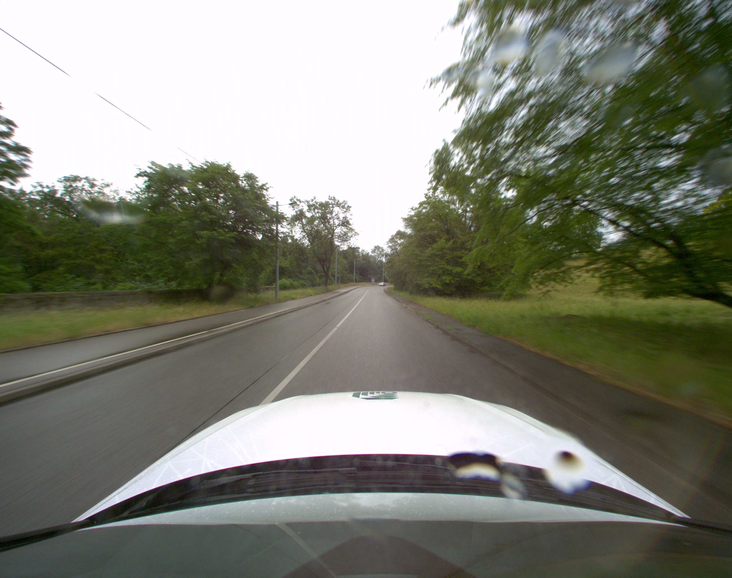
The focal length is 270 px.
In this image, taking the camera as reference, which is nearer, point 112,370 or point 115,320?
point 112,370

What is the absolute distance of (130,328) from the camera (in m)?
9.01

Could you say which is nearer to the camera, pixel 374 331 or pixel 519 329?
pixel 519 329

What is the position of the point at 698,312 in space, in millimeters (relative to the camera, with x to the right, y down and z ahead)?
(13698, 1042, 11465)

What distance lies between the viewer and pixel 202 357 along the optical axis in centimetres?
615

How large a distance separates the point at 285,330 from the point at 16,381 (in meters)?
6.10

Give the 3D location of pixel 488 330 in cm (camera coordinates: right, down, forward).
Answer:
(387, 142, 907)

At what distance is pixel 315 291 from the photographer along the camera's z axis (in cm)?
3860

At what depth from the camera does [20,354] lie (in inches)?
228

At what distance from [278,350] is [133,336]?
4.85 m

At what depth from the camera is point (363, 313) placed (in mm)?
15888

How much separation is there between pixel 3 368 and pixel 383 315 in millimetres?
12322

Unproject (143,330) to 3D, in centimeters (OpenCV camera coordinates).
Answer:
(-757, 140, 910)

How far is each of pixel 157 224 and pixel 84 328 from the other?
35.3ft

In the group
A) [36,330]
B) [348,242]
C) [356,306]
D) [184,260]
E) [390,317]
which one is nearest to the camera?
[36,330]

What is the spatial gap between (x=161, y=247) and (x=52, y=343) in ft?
41.0

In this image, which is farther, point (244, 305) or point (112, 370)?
point (244, 305)

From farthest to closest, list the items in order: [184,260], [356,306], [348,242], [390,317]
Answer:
[348,242] → [356,306] → [184,260] → [390,317]

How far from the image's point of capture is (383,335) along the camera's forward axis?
344 inches

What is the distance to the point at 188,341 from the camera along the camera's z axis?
7512 mm

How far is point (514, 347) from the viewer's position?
662 cm

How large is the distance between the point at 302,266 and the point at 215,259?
4591 cm

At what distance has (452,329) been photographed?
30.2ft
